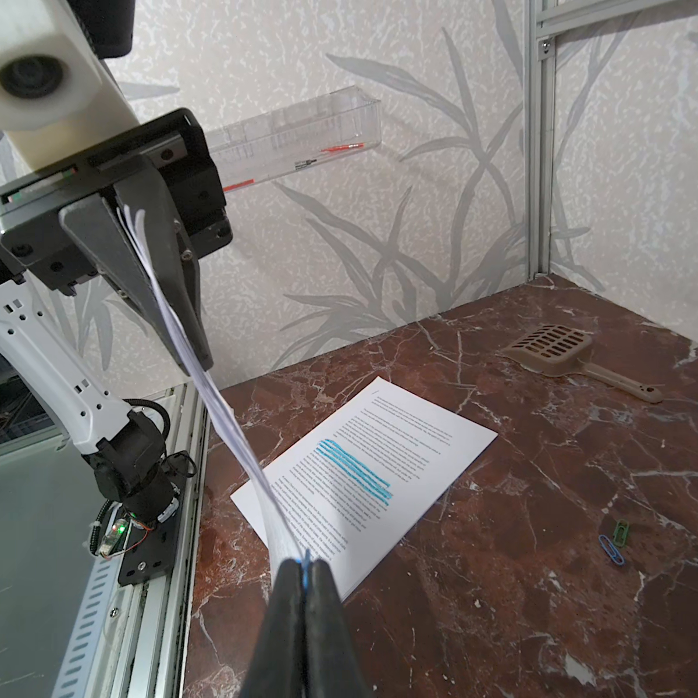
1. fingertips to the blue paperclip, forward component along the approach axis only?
Estimated 0.193 metres.
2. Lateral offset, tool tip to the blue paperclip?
My estimate is 0.284 metres right.
